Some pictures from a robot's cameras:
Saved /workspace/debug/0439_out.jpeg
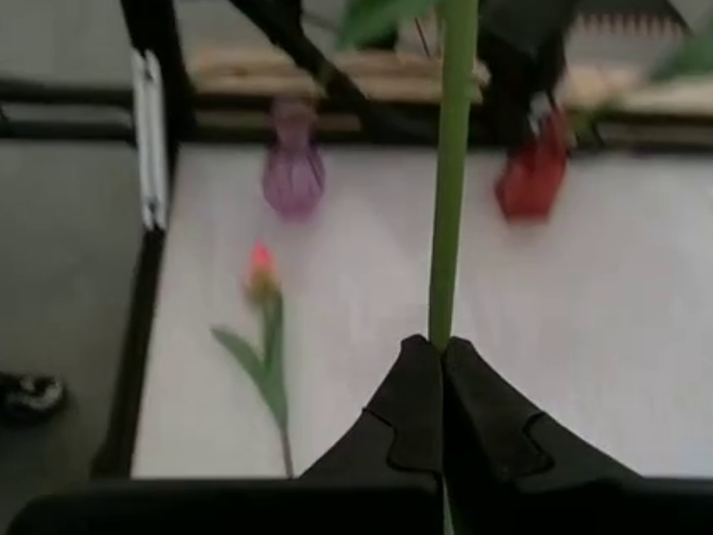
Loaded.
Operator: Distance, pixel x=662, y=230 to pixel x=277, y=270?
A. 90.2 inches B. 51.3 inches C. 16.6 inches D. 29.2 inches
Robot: C
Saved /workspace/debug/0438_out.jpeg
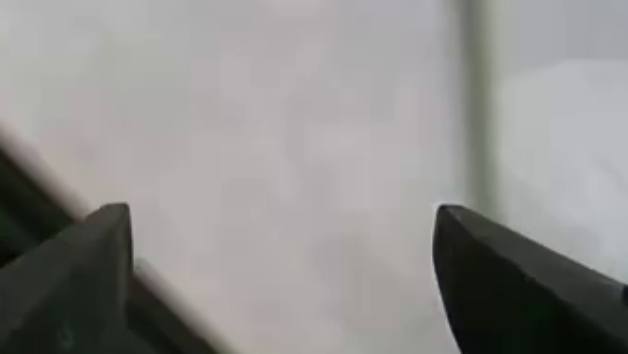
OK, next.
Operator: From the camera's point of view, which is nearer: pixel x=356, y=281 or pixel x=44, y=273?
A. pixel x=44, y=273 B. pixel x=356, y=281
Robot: A
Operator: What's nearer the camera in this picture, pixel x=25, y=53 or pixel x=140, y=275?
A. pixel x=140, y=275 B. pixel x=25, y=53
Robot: B
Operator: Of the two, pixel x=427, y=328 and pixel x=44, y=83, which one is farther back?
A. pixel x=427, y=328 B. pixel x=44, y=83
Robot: A
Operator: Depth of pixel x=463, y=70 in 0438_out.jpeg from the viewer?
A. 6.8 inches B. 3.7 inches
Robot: A
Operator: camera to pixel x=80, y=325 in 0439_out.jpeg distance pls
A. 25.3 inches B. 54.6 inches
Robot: B
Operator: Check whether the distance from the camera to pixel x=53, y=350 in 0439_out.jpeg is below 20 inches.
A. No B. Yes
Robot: A
